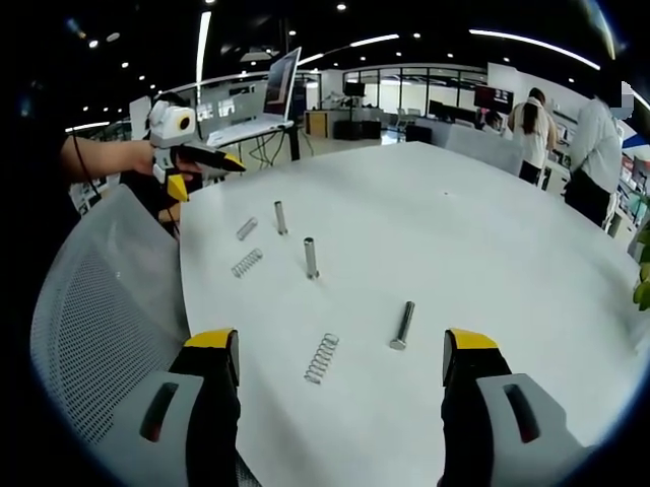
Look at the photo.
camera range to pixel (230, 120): 416.0 cm.
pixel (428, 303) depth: 23.6 cm.
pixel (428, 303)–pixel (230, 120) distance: 558.3 cm.
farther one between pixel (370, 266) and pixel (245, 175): Pixel (245, 175).
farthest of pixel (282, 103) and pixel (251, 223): Pixel (282, 103).
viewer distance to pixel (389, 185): 53.7 cm.
